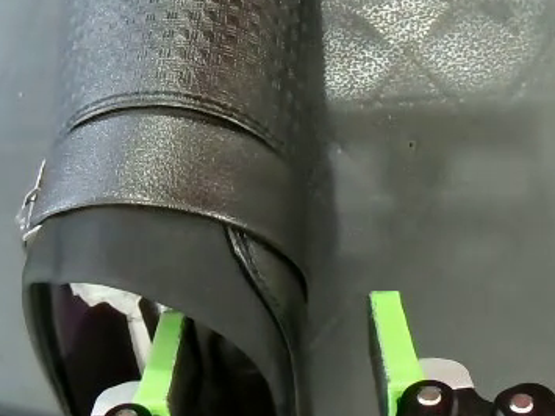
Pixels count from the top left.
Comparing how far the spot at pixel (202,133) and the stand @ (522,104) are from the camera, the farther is the stand @ (522,104).
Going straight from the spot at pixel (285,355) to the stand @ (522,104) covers 12 centimetres.
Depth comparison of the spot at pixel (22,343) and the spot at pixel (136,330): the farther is the spot at pixel (22,343).
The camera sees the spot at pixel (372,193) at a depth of 20 centimetres.
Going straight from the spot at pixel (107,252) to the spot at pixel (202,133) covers 3 centimetres.
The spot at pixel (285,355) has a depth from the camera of 12 centimetres.
